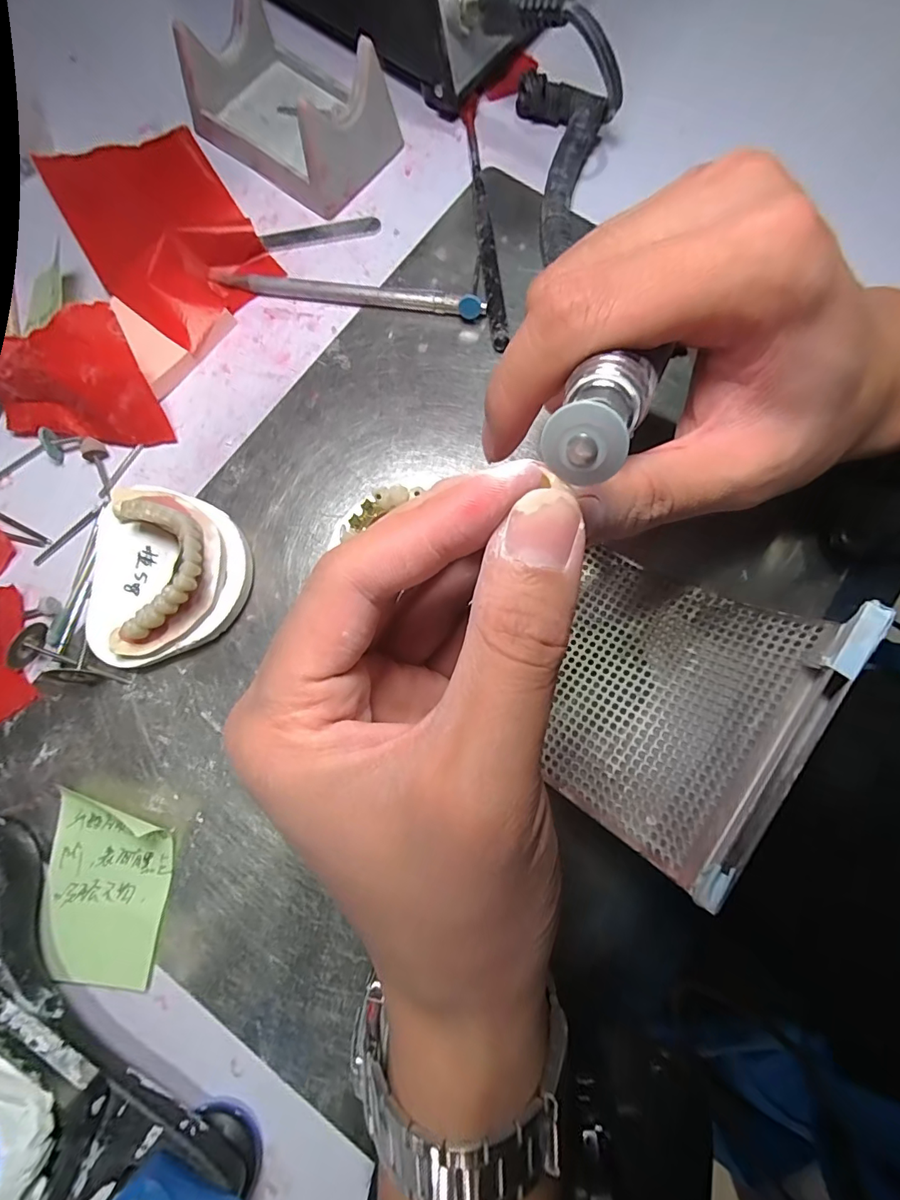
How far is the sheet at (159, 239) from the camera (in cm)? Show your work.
Opposite edges: (59, 154), (193, 351)
Actual size ≈ 12.4 cm
Size in pixels = √((193 − 59)² + (351 − 154)²) = 238 px
Focal length ≈ 480 px
Distance = focal length × actual size / size in pixels = 480 × 12.4 / 238 = 25.0 cm
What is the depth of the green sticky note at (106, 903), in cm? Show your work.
Opposite edges: (121, 811), (88, 987)
Actual size ≈ 7.2 cm
Size in pixels = √((121 − 88)² + (987 − 811)²) = 179 px
Distance = focal length × actual size / size in pixels = 480 × 7.2 / 179 = 19.3 cm
